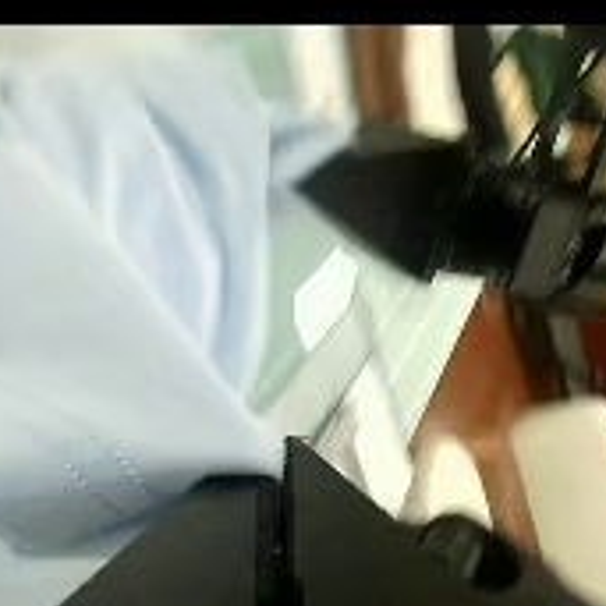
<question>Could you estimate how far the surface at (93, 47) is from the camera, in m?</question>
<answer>0.538 m</answer>
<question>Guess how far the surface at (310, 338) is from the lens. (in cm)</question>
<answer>75.7 cm</answer>
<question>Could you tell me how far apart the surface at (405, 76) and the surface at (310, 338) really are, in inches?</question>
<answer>18.1 in</answer>
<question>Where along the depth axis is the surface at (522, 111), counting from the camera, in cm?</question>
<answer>159.5 cm</answer>
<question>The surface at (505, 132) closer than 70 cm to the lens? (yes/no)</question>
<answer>No</answer>
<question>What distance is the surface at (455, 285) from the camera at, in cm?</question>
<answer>110.9 cm</answer>
